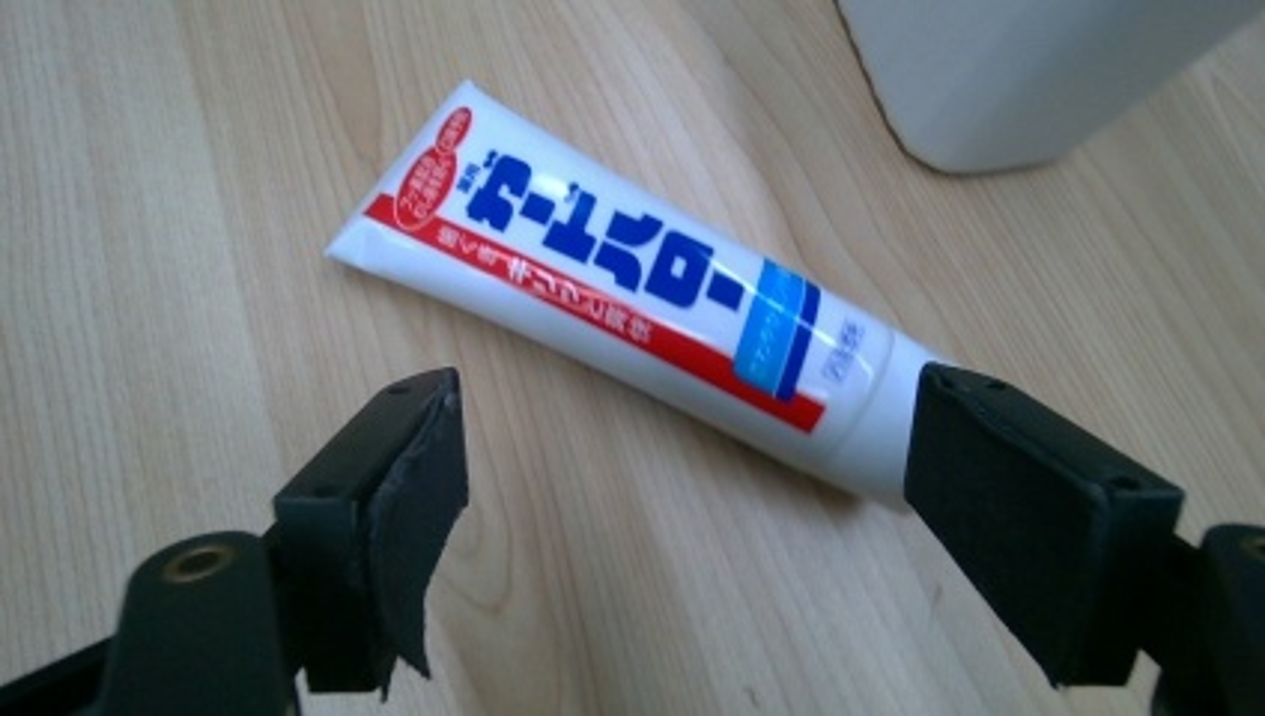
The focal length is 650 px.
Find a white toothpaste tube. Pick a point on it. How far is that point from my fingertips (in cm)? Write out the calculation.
Where the fingertips would meet: pixel (682, 395), depth ≈ 11.2 cm
White toothpaste tube: pixel (499, 222), depth ≈ 15.1 cm
Forward = object depth - fingertip depth = 15.1 - 11.2 = 3.9 cm
Right of the fingertips ≈ -3.9 cm
Down from the fingertips ≈ -3.8 cm
Straight-line distance = √(forward² + right² + down²) = √(3.9² + (-3.9)² + (-3.8)²) = 6.7 cm
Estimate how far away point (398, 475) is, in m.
0.07
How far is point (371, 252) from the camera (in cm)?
15.4
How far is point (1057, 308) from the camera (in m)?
0.20
